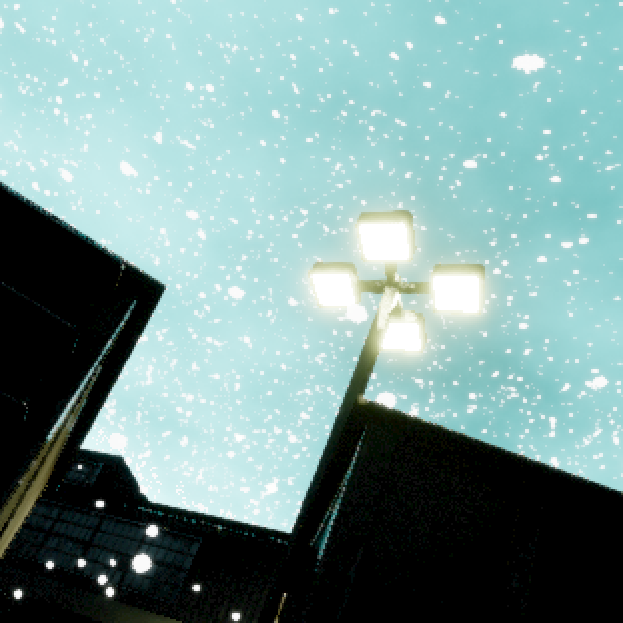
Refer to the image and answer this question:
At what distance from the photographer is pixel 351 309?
3.76 meters

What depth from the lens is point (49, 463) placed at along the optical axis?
3.46 meters

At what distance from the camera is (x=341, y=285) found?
32.5 ft

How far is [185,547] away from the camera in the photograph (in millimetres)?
12464

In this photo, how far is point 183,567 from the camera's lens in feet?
39.8

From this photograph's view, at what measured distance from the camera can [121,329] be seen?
273cm
